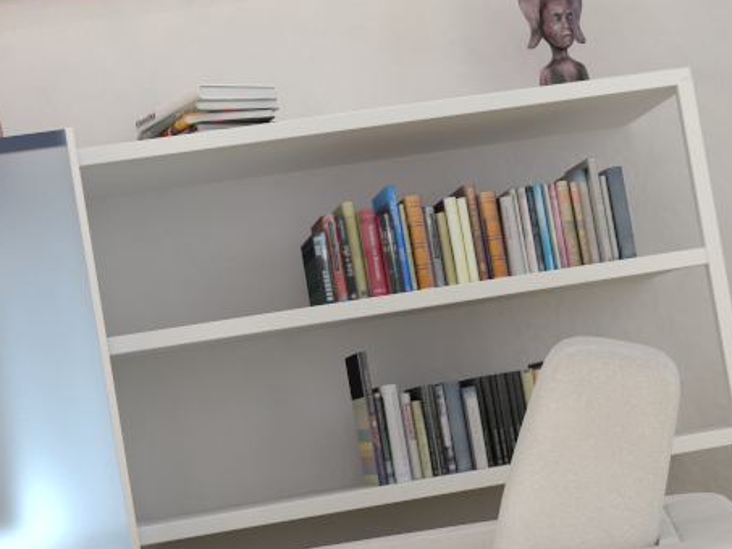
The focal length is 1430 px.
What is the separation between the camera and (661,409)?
1800mm

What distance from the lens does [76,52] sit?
3.96m

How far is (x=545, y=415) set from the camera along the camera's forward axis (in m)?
1.83

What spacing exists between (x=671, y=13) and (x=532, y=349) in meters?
1.07

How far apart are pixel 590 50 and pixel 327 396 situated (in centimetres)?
126

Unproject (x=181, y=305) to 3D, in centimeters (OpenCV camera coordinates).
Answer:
(-51, 9, 392)

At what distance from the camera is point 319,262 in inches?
141

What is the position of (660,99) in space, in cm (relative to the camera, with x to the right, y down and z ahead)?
(78, -46, 392)

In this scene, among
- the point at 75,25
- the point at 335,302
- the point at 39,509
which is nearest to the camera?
the point at 39,509

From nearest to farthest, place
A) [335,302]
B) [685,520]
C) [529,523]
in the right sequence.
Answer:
[529,523] < [685,520] < [335,302]

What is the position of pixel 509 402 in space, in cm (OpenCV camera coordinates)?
(36, 33, 365)

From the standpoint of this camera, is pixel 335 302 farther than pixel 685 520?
Yes

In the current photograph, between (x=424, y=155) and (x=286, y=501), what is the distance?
1.12 meters

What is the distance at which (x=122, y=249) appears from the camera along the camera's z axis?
154 inches

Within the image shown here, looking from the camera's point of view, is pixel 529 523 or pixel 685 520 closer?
pixel 529 523

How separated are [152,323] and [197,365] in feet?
0.55

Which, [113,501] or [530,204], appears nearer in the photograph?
[113,501]

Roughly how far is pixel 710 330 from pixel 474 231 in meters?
0.90

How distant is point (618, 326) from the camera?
414 centimetres

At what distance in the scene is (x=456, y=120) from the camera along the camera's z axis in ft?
12.2

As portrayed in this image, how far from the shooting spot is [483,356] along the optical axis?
13.3 ft

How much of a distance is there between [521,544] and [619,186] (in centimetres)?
208

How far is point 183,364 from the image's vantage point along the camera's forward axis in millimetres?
3898
